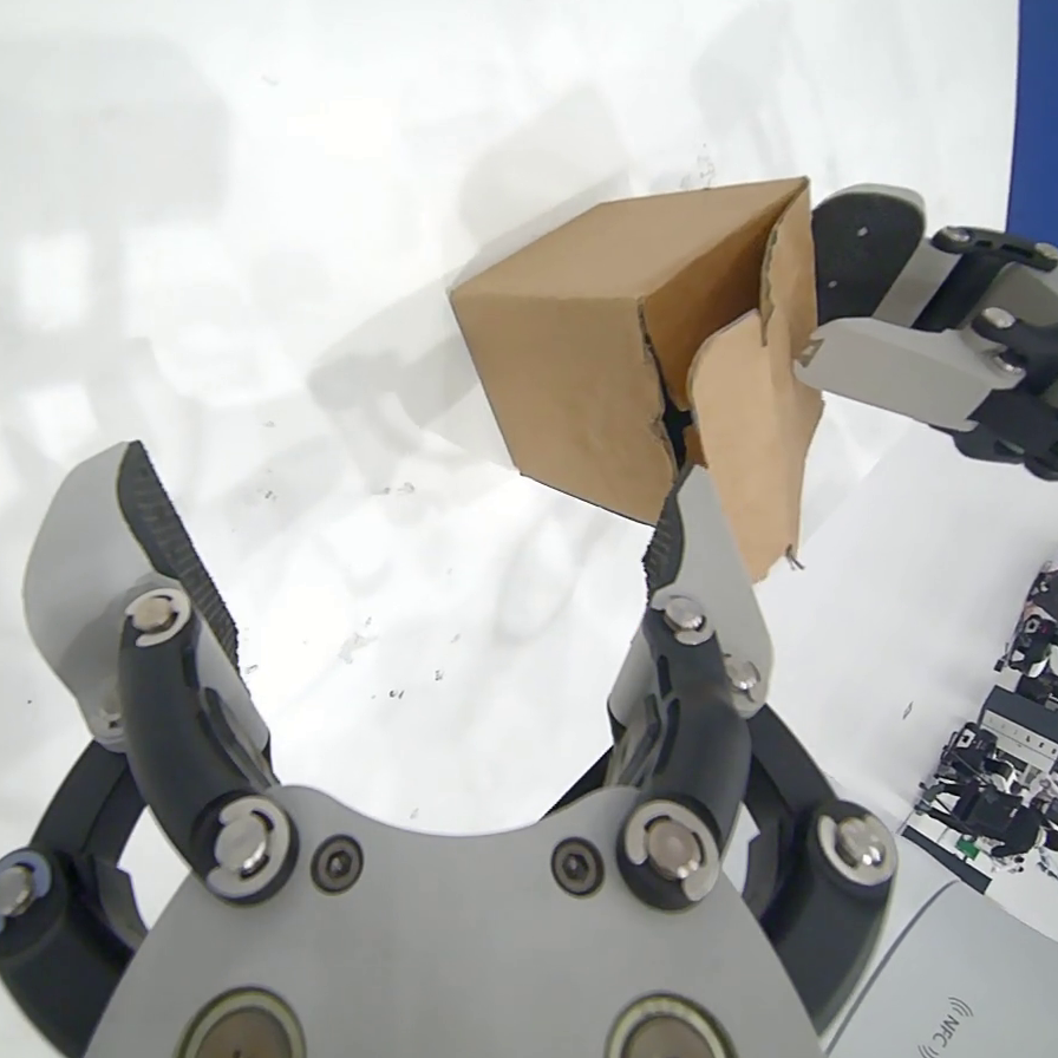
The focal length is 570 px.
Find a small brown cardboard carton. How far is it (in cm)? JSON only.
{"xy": [568, 341], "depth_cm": 16.0}
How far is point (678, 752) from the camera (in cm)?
6.7
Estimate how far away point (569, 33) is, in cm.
19.1
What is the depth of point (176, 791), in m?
0.06
